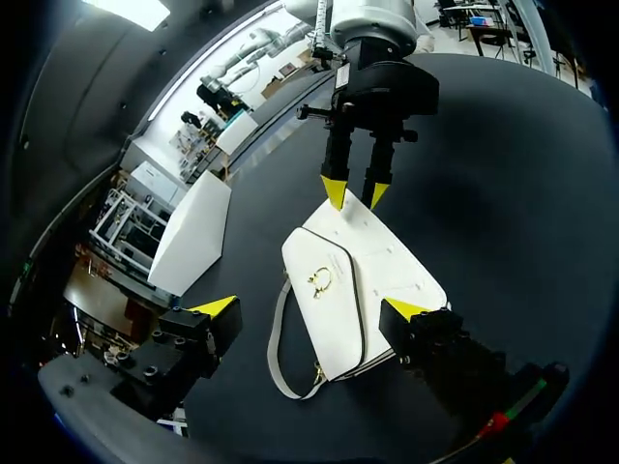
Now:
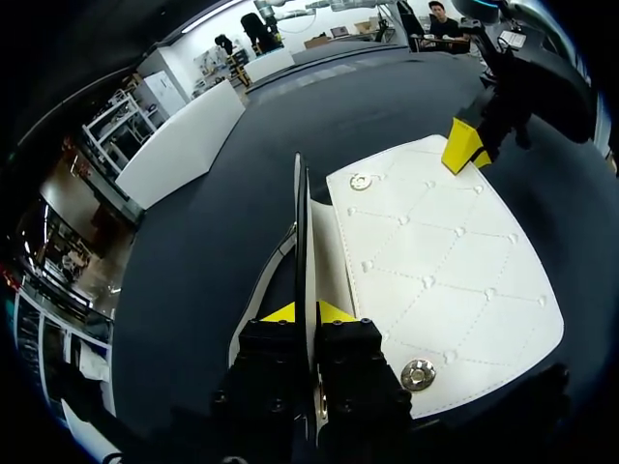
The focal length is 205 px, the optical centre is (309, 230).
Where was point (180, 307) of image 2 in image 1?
[231, 359]
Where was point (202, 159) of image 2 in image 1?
[213, 246]
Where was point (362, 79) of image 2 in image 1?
[311, 130]
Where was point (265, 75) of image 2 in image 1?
[237, 145]
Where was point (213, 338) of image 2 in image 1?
[257, 370]
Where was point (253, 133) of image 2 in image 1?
[244, 214]
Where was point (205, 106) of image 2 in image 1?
[198, 203]
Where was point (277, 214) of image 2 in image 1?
[276, 277]
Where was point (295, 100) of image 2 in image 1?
[266, 170]
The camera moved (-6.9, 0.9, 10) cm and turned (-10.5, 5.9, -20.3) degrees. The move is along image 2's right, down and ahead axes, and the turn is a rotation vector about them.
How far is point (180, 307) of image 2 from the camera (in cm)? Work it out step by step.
Same point in image 1: (231, 359)
Lens distortion: too large to triangulate
Depth by eye ≈ 22.2 cm
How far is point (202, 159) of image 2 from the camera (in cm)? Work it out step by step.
Same point in image 1: (213, 246)
Lens distortion: too large to triangulate
Depth by eye ≈ 39.7 cm
